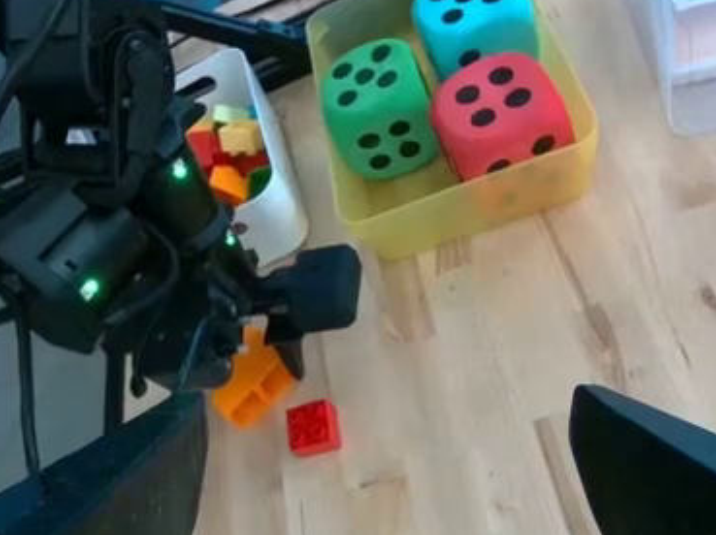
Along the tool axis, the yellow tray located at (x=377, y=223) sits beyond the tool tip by 14.0in.
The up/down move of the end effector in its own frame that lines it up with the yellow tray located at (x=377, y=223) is 1.7in down.
